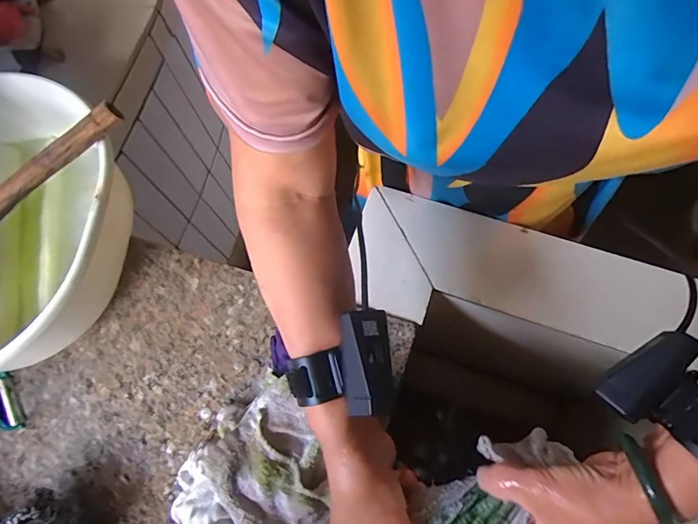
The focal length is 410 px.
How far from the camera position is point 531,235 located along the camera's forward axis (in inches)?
18.54

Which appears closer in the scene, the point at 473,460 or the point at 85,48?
the point at 85,48

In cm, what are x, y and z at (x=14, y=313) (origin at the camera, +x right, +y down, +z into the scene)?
(-36.2, 5.6, 45.5)

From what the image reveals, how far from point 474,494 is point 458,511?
1.8 centimetres

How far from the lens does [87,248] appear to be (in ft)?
1.203

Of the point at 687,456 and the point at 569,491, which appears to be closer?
the point at 687,456

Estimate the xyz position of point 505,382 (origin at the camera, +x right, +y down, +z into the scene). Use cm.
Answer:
(41.7, 31.9, 106.6)

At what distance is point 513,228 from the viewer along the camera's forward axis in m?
0.471

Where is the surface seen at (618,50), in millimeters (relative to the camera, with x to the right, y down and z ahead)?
(106, -83, 156)

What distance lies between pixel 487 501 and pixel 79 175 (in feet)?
1.700

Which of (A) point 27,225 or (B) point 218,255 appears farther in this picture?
(B) point 218,255

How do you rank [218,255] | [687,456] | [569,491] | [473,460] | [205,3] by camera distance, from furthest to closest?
1. [218,255]
2. [473,460]
3. [569,491]
4. [687,456]
5. [205,3]

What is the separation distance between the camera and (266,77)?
0.205 metres

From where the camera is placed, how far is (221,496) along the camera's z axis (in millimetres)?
356

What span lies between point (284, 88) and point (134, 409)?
0.384 metres

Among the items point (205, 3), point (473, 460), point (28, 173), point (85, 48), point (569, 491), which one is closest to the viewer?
point (205, 3)

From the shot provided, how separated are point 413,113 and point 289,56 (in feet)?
0.217

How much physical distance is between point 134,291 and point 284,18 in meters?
0.396

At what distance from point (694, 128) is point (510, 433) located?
0.988 meters

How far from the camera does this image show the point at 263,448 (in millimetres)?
349

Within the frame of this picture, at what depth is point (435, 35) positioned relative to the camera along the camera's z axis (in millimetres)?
167

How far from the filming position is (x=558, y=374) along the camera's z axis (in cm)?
104.1

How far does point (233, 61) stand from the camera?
20.5cm
